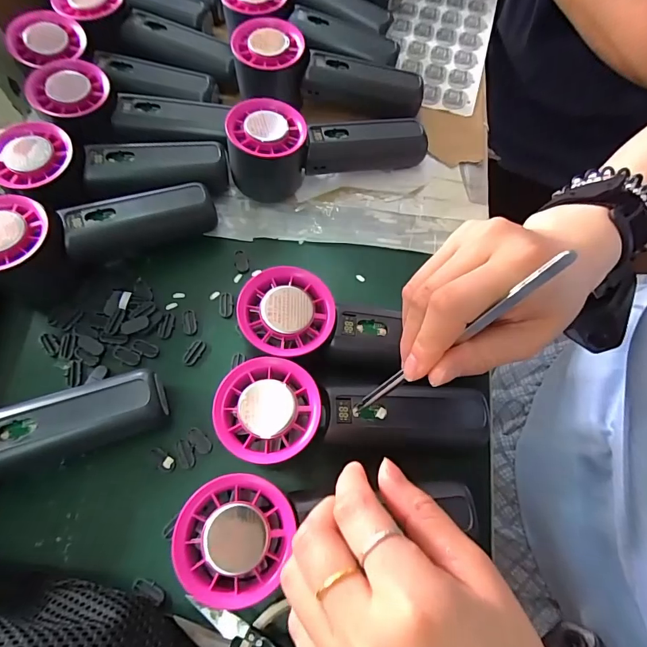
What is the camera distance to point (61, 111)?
307 mm

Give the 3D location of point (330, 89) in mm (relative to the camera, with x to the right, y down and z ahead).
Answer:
(6, -196, 349)

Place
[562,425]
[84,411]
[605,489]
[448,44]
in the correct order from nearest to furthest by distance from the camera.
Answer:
1. [84,411]
2. [605,489]
3. [562,425]
4. [448,44]

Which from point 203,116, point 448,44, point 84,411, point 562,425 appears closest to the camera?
point 84,411

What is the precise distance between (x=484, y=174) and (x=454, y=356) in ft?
0.76

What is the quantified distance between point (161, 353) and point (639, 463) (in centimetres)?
28.3

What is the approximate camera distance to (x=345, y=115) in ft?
1.23

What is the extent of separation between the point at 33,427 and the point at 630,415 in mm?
325

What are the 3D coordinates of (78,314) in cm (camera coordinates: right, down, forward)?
(-17.5, -0.6, 29.7)

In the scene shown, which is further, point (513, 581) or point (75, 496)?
point (513, 581)

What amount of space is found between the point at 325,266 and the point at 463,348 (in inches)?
6.12

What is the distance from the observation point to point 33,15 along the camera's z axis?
329mm

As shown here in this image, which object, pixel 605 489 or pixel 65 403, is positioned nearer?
pixel 65 403

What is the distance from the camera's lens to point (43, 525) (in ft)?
0.81

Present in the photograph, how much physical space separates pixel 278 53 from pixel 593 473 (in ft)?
1.26

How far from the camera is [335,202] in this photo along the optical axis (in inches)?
13.40

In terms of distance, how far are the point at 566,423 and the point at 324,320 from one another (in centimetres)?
19.7

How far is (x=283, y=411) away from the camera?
22.4cm

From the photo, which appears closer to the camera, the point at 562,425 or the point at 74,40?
the point at 562,425

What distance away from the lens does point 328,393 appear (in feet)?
0.79

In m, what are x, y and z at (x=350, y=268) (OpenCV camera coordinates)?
(0.021, -0.042, 0.319)

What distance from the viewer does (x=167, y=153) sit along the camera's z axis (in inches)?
12.35

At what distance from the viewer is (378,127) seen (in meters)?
0.33
